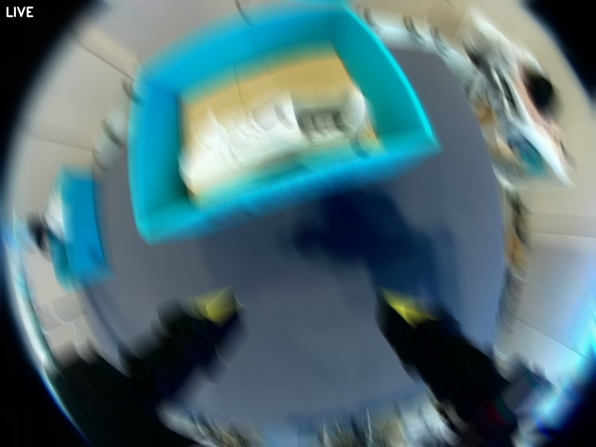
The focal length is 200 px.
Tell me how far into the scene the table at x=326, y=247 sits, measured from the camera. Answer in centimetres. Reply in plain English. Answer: The table at x=326, y=247 has a depth from the camera of 31.9 centimetres.
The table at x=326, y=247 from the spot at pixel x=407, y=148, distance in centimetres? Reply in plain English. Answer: The distance separating the table at x=326, y=247 and the spot at pixel x=407, y=148 is roughly 19.9 centimetres.
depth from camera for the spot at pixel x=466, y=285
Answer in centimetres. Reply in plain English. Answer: Measured from the camera, the spot at pixel x=466, y=285 is 32.0 centimetres away.
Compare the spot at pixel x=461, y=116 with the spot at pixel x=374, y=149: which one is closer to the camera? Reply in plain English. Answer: In this photo, of the spot at pixel x=461, y=116 and the spot at pixel x=374, y=149, the one closer to the camera is the spot at pixel x=374, y=149.
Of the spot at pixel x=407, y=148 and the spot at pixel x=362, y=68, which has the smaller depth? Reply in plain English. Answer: Of the spot at pixel x=407, y=148 and the spot at pixel x=362, y=68, the one in front from the camera's view is the spot at pixel x=407, y=148.
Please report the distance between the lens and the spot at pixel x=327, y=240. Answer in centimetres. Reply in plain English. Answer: From the lens, the spot at pixel x=327, y=240 is about 31.8 centimetres away.
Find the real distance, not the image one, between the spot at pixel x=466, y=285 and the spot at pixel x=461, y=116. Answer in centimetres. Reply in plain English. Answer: From the spot at pixel x=466, y=285 to the spot at pixel x=461, y=116 it is 38.5 centimetres.
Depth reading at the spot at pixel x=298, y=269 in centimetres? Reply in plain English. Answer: From where the picture was taken, the spot at pixel x=298, y=269 is about 32.2 centimetres away.
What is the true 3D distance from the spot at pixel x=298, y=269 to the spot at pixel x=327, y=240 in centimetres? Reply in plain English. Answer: Straight-line distance, the spot at pixel x=298, y=269 to the spot at pixel x=327, y=240: 6.8 centimetres.
